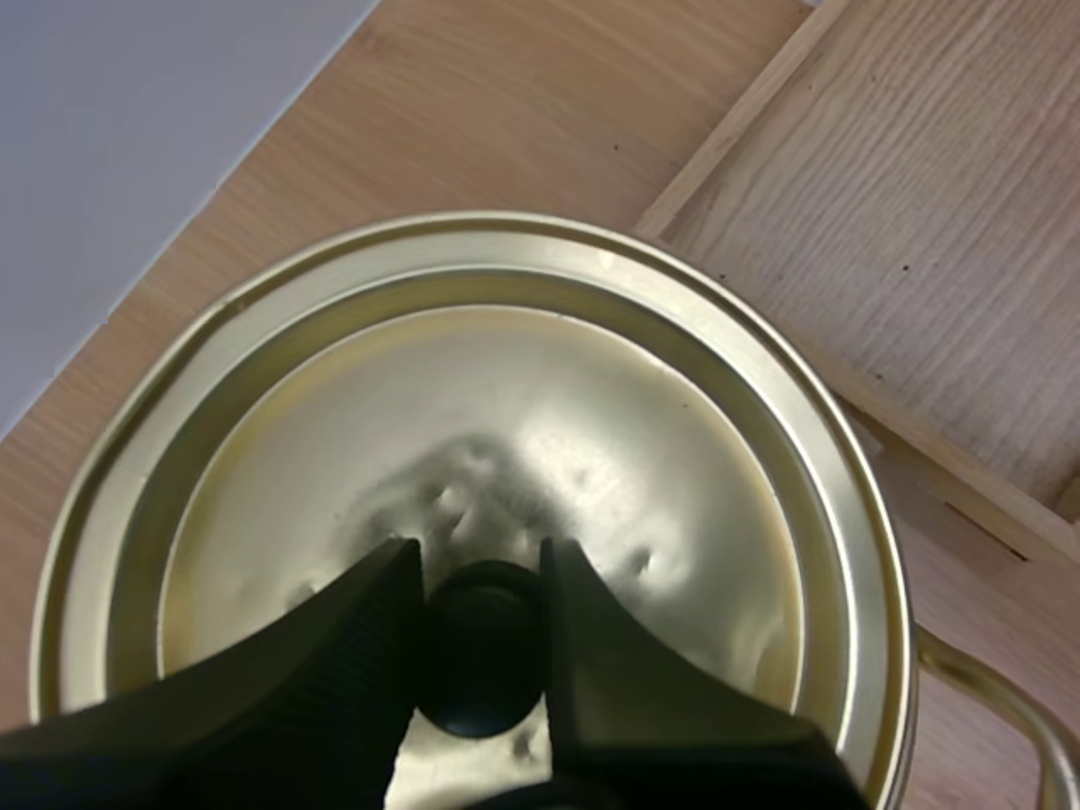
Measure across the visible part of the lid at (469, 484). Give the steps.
Physical size: about 16.2 cm
Opposite edges: (96, 446), (889, 527)
Size in pixels = sqrt((889 - 96)^2 + (527 - 446)^2) = 797 px
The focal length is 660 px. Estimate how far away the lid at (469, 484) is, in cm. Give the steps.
Depth = focal length * physical size / size in pixels = 660 * 16.2 / 797 = 13.4 cm
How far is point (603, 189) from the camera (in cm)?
23.9
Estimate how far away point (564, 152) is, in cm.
24.4
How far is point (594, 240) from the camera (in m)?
0.139
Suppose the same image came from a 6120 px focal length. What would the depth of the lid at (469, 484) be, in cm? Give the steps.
Depth = focal length * physical size / size in pixels = 6120 * 16.2 / 797 = 124.4 cm
